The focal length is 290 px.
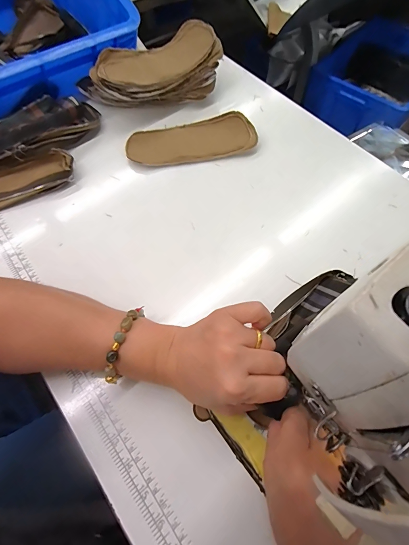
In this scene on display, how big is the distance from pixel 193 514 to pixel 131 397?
114mm

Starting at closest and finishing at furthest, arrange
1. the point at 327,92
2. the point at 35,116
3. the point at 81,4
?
the point at 35,116
the point at 81,4
the point at 327,92

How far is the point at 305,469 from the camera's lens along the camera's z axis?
0.658 feet

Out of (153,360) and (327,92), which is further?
(327,92)

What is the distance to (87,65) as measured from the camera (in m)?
0.487

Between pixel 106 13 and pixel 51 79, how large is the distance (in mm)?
176

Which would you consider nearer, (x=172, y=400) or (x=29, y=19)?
(x=172, y=400)

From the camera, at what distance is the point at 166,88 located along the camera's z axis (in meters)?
0.461

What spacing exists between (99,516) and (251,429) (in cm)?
22.4

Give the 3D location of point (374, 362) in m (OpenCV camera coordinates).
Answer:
(0.064, 0.034, 0.110)

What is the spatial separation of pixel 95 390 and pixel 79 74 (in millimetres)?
510

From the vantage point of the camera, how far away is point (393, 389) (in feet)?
0.352

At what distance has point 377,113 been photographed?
37.14 inches

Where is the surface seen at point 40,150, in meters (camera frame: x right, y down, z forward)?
(-0.238, -0.177, 0.423)

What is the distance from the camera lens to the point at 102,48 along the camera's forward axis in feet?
1.547

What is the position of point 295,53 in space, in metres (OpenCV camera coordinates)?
(0.336, -0.807, 1.072)

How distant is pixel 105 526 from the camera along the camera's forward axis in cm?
34.0

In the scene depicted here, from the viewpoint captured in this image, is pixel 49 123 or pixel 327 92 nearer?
pixel 49 123

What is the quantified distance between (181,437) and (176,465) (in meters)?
0.023

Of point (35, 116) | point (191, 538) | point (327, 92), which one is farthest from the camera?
point (327, 92)

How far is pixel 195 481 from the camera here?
0.867 ft

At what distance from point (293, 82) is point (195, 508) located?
51.18 inches

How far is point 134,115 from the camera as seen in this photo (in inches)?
18.96
